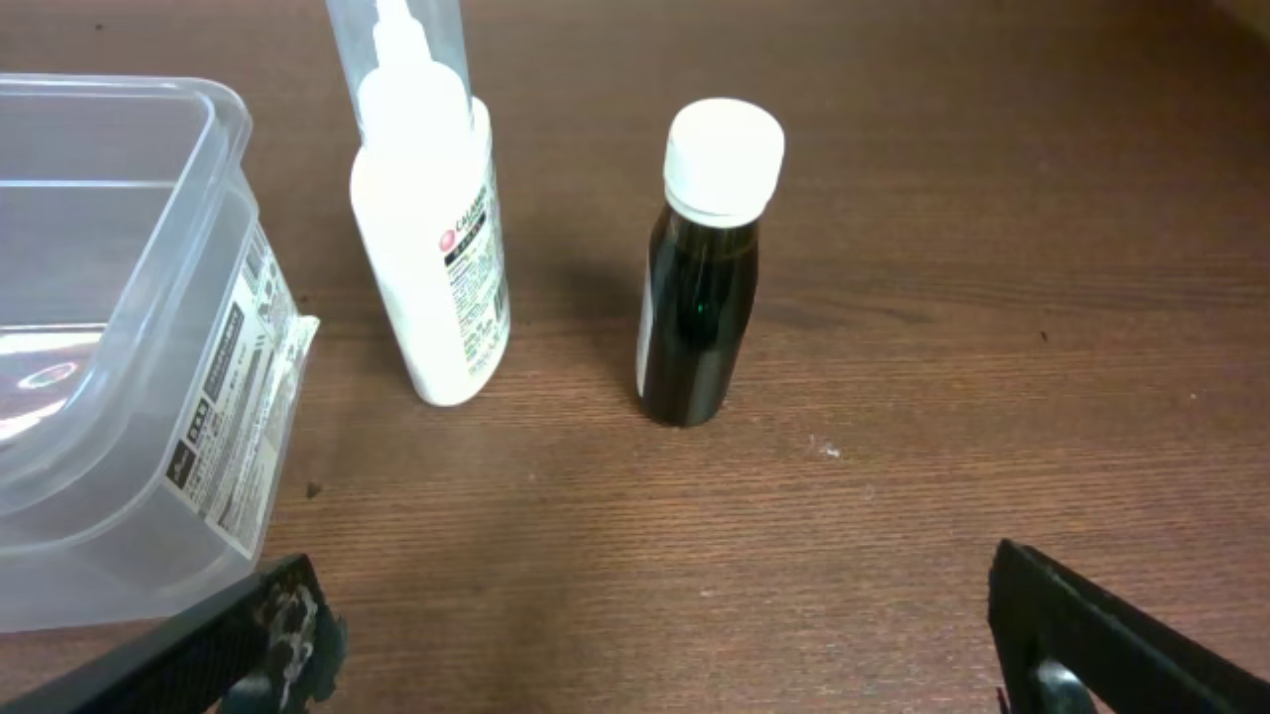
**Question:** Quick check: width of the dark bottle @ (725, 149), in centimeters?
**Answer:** Around 3.3 cm

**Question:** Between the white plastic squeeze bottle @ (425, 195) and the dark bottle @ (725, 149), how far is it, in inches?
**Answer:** Around 3.1 in

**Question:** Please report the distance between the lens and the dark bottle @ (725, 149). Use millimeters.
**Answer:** Around 163 mm

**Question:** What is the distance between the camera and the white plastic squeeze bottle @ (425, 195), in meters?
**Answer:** Around 0.168 m

